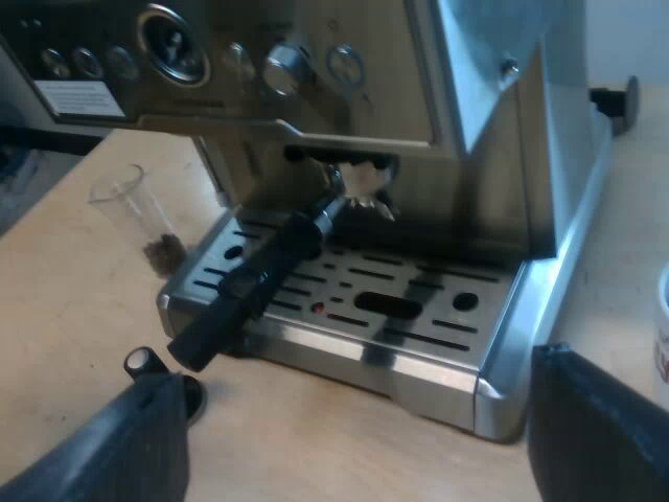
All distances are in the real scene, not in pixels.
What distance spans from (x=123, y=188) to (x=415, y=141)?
0.401 metres

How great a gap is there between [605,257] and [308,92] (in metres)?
0.332

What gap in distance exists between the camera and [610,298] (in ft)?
1.651

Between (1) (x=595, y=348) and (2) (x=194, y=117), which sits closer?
(2) (x=194, y=117)

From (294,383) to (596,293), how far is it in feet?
0.829

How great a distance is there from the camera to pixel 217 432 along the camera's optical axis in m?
0.510

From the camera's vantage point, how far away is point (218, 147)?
555 millimetres

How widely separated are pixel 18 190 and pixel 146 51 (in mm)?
2030

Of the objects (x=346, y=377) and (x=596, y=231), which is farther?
(x=596, y=231)

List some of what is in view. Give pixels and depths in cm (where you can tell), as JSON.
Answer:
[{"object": "metal holder", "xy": [261, 277], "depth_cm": 38.3}, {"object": "white mug", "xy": [661, 324]}]

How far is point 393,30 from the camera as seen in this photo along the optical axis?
0.266 m

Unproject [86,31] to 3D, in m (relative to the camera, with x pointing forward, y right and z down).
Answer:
(0.356, -0.142, -0.128)

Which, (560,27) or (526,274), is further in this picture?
(526,274)

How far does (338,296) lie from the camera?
0.503m

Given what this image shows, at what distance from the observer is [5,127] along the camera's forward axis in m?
2.228

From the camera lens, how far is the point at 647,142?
0.618m

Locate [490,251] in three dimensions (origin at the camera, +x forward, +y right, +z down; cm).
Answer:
(49.5, 11.4, -0.9)

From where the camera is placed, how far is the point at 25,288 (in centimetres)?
71.5
